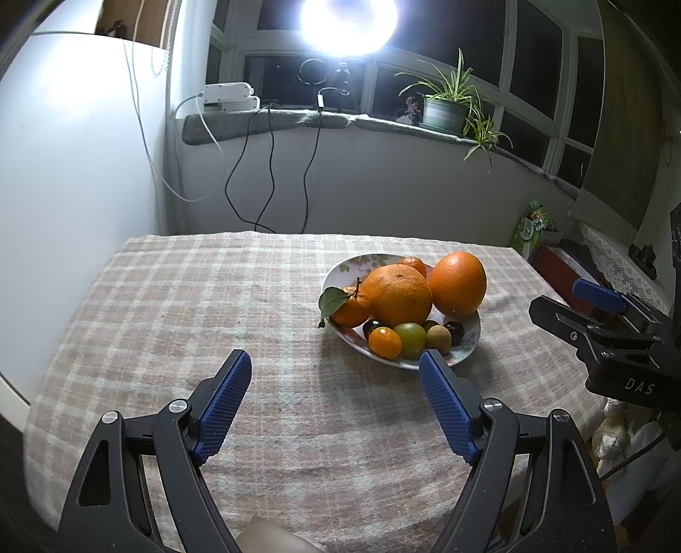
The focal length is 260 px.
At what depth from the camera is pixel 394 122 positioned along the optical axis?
0.59 meters

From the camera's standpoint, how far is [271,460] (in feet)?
0.51

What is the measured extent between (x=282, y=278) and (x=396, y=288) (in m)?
0.15

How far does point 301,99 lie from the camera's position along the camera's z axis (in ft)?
3.71

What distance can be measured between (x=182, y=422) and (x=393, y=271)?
0.742ft

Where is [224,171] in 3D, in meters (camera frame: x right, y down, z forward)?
(-0.275, -0.277, 0.568)

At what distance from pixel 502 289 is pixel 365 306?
290 millimetres

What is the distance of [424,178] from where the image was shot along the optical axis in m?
0.68

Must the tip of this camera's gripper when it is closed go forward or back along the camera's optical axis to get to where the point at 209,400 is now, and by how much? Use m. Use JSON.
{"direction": "back", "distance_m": 0.056}

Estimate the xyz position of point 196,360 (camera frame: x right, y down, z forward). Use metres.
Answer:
(-0.133, 0.074, 0.216)

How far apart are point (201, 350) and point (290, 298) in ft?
0.39

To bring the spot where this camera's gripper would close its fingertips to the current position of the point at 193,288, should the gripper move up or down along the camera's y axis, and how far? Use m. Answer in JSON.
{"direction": "up", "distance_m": 0.027}

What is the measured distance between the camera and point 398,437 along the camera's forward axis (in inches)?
7.11

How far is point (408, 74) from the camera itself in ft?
3.43

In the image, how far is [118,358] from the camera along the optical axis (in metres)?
0.19

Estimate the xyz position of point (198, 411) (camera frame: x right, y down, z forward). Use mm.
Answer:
(-44, 42, 69)

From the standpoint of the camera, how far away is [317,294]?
0.32 meters

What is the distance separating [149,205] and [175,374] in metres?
0.48

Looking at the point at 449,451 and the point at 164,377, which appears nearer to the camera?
the point at 449,451

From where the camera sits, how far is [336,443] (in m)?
0.17

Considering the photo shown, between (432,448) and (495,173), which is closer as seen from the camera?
(432,448)

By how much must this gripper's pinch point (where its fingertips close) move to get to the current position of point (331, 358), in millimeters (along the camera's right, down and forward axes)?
(-3, 37, 111)

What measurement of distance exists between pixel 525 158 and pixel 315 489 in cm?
224.8

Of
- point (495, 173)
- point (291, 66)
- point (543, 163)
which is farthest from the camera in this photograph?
point (543, 163)

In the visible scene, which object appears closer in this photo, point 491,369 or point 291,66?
point 491,369

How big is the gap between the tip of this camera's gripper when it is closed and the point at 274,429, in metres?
0.10

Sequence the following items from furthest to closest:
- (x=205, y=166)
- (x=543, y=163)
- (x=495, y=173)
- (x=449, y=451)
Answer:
(x=543, y=163)
(x=495, y=173)
(x=205, y=166)
(x=449, y=451)
